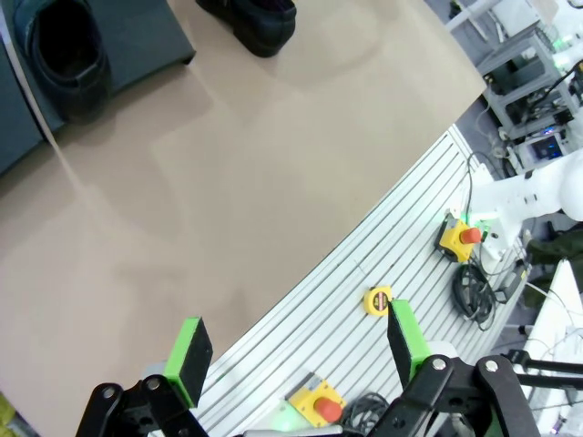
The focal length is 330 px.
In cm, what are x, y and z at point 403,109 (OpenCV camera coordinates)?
(21.2, -22.1, 59.4)

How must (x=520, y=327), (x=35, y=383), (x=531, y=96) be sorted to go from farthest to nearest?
(x=531, y=96) > (x=520, y=327) > (x=35, y=383)

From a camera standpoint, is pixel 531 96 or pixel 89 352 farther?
pixel 531 96

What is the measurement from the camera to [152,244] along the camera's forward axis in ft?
1.289

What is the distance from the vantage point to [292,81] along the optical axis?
1.665 ft

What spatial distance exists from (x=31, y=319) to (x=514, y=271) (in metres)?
1.131

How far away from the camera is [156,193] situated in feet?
1.324

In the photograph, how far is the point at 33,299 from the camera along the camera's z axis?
1.043 feet

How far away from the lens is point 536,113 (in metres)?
2.020

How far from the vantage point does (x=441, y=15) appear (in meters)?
2.239

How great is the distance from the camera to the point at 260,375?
0.554 m

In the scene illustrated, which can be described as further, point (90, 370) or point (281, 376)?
point (281, 376)

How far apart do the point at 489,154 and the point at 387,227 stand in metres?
1.928

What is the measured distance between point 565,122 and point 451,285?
2029 millimetres

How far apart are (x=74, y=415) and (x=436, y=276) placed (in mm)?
778

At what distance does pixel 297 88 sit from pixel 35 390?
1.960ft

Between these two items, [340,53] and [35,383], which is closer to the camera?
[35,383]

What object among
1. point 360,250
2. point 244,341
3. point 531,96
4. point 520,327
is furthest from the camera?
point 531,96

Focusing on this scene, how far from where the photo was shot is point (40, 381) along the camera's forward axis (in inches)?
11.84

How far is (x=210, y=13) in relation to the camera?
470 mm

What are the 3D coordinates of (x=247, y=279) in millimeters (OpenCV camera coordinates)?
(-63, 76, 434)

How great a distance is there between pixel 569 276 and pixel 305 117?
3.551ft

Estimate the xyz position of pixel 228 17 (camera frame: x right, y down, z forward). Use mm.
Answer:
(-107, -332, 455)
